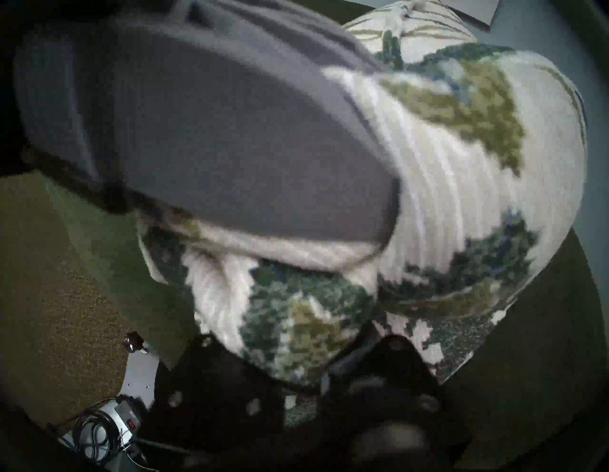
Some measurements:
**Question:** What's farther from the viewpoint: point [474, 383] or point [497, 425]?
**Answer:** Point [474, 383]

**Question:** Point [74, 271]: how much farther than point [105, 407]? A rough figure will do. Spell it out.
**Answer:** Three hundred nine millimetres

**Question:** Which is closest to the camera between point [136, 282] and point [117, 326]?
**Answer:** Point [136, 282]

